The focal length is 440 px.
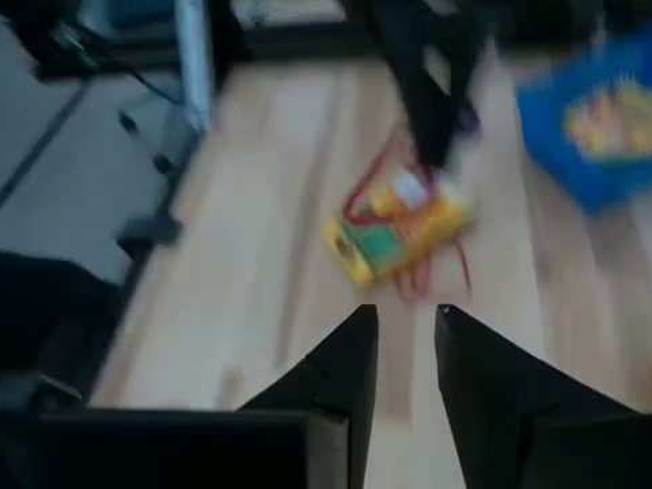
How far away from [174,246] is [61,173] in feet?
5.745

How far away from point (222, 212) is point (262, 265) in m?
0.077

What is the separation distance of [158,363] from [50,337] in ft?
0.240

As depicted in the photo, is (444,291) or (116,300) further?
(116,300)

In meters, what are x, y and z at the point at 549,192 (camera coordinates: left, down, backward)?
(-0.186, -0.044, -0.350)

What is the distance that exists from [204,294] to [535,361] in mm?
324

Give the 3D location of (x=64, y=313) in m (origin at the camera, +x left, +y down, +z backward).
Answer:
(0.197, 0.052, -0.349)

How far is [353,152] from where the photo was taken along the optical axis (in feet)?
1.393

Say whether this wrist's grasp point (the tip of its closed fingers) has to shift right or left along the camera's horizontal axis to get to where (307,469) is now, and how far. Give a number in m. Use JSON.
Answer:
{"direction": "left", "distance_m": 0.022}

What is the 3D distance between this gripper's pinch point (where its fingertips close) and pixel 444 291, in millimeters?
223

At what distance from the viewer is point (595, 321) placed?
28.2 centimetres

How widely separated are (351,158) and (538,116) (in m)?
0.169

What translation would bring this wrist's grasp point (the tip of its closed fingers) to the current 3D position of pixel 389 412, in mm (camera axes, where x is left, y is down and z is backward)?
(-21, 89, -172)

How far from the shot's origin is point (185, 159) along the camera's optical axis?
0.469m

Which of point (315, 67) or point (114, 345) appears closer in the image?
point (114, 345)

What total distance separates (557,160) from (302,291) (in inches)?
9.09

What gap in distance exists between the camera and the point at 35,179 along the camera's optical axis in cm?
188.5

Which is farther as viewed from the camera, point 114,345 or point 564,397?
point 114,345

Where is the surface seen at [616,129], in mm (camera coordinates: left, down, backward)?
(-237, -94, -338)

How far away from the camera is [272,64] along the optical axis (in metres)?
0.542

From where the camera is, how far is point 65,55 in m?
0.597

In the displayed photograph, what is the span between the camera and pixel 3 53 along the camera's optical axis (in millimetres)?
2653

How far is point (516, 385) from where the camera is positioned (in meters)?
0.062

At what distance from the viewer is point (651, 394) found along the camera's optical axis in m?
0.249

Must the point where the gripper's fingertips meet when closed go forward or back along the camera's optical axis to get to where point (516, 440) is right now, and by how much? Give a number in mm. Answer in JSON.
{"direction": "back", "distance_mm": 49}

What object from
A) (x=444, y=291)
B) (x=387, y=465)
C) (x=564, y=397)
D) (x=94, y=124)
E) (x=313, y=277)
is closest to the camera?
(x=564, y=397)

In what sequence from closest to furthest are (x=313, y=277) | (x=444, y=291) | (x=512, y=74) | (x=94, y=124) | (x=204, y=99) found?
(x=444, y=291)
(x=313, y=277)
(x=512, y=74)
(x=204, y=99)
(x=94, y=124)
